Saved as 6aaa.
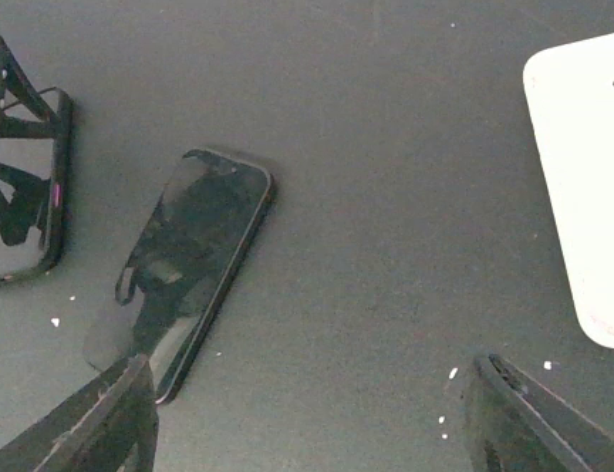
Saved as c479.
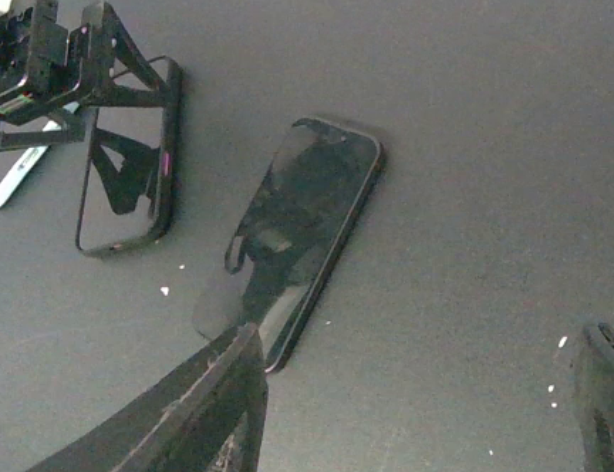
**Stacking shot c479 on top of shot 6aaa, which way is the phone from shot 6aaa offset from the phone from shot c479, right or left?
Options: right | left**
left

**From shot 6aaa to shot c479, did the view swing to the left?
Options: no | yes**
yes

